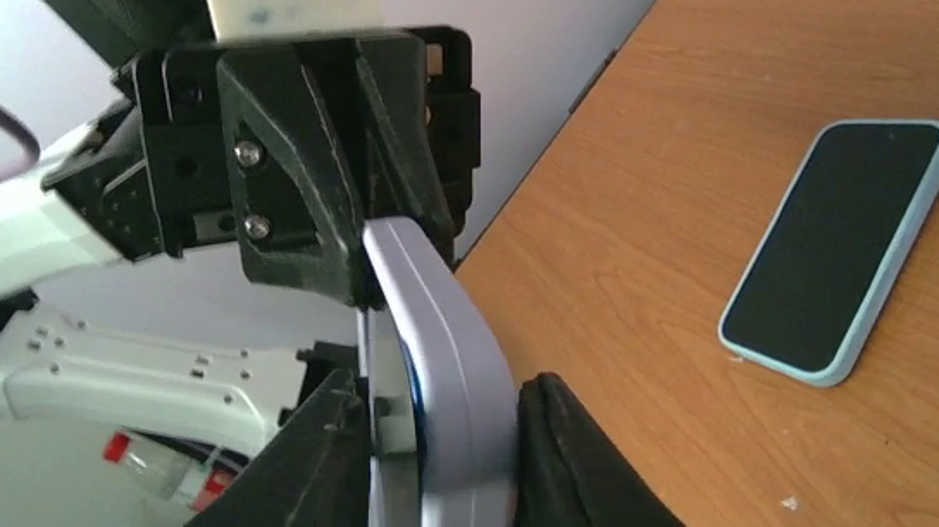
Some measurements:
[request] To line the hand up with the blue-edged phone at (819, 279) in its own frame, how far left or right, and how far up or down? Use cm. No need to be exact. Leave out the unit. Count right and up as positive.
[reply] (19, -14)
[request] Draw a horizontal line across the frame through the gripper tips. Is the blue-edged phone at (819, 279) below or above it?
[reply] above
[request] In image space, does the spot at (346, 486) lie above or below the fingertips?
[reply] below
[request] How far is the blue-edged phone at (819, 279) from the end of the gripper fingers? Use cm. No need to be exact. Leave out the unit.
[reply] 32
